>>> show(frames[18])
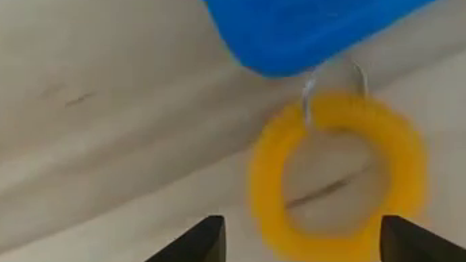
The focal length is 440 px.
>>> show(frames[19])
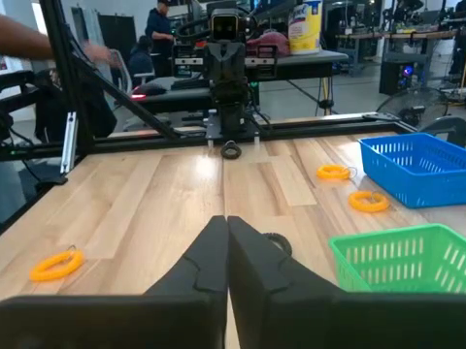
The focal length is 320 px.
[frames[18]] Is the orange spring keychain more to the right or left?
right
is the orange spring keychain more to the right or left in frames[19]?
left
